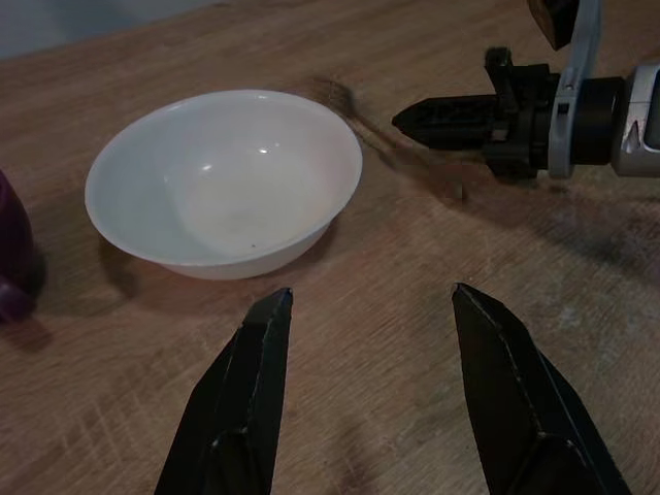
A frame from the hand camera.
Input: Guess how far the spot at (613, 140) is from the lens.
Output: 22.2 cm.
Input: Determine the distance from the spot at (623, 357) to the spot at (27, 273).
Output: 32.8 cm.
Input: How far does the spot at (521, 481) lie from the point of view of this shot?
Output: 6.8 cm.
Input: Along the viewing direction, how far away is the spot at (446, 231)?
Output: 26.7 cm.
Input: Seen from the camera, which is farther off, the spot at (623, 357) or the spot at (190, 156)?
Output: The spot at (190, 156).
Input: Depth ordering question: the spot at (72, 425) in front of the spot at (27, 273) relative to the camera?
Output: Yep.
